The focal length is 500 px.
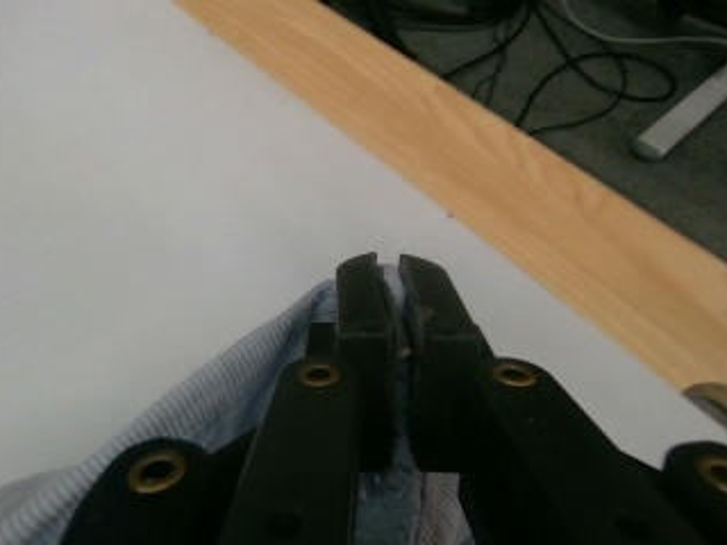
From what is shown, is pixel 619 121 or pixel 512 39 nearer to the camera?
pixel 619 121

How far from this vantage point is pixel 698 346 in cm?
24.2

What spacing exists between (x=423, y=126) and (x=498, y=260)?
115 mm

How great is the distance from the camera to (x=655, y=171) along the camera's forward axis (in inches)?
46.72

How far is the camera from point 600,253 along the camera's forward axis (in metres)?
0.267

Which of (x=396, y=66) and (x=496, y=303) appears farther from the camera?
(x=396, y=66)

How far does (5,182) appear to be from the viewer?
0.239 meters

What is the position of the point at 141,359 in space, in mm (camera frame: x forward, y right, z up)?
(197, -91, -36)

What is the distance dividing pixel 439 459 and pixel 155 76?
11.40 inches

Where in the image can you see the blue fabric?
(194,409)

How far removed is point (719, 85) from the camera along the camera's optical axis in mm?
1325

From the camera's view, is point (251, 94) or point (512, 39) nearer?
point (251, 94)

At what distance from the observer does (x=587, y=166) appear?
118.2cm

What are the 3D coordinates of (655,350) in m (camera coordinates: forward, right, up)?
(0.240, 0.138, -0.037)

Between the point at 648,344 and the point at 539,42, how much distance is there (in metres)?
1.420

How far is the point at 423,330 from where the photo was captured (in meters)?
0.081

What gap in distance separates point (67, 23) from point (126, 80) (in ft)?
0.245

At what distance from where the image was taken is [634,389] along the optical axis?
0.685 feet
